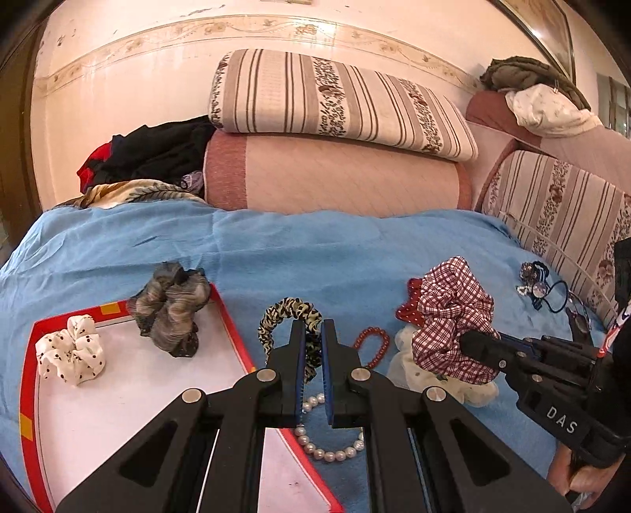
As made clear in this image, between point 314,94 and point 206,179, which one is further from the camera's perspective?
point 206,179

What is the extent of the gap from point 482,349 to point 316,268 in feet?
0.849

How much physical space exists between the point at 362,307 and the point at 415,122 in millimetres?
513

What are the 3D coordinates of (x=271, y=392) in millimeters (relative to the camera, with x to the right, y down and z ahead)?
(-14, 43, 73)

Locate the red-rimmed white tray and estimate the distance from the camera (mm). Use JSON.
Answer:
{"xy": [197, 381], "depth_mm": 185}

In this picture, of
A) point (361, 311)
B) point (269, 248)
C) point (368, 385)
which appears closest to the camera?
point (368, 385)

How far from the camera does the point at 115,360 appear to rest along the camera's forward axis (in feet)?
0.558

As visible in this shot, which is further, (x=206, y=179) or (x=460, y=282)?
(x=206, y=179)

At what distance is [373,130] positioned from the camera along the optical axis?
480 mm

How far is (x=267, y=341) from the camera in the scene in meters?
0.133

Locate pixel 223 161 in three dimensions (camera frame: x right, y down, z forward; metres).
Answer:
(-0.210, -0.239, 0.497)

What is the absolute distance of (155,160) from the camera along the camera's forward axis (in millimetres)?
492

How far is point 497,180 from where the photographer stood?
61.9 centimetres

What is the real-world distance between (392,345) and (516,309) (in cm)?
28.0

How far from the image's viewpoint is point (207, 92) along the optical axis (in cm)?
57.3

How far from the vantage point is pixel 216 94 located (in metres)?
0.398

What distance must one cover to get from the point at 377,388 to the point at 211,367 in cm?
18.6

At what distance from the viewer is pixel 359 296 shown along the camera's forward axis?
0.314 metres
